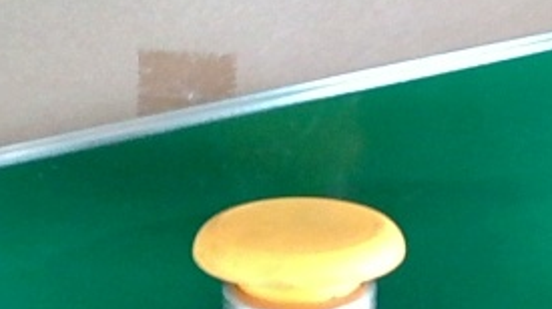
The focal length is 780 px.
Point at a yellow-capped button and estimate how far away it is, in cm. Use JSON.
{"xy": [298, 253], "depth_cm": 13.9}
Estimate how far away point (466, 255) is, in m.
0.178
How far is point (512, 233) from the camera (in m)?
0.178
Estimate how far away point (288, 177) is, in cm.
17.2
